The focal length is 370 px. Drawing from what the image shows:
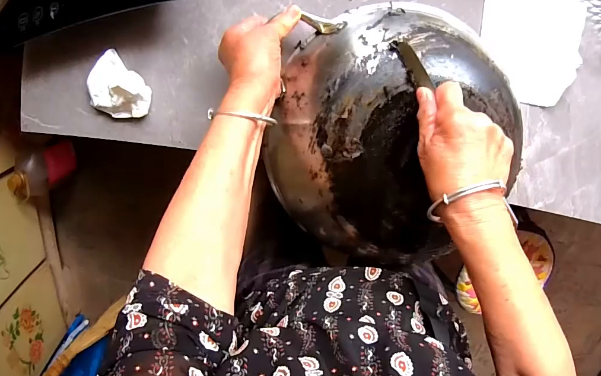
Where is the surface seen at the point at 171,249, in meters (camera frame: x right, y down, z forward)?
(-0.099, 0.045, 0.266)

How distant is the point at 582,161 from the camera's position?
17.38 inches

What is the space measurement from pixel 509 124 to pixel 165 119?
16.03 inches

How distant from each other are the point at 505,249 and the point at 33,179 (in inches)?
46.92

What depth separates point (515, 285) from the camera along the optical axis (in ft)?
0.813

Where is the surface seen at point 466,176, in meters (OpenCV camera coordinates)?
(0.126, -0.010, 0.261)

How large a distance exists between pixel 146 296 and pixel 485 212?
0.858ft

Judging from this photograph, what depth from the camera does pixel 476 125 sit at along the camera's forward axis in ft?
0.838

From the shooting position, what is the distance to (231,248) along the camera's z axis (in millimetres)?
296

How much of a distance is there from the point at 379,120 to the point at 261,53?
0.129m

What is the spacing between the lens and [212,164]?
0.296 m

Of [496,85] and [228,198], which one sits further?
[496,85]

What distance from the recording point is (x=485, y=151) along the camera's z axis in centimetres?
25.9

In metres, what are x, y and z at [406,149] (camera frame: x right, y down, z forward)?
(0.097, -0.036, 0.329)

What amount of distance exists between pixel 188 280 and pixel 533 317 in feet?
0.901

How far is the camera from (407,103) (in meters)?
0.316

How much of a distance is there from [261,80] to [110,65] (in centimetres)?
23.2

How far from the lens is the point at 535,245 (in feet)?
2.569

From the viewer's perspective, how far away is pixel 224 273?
285 mm
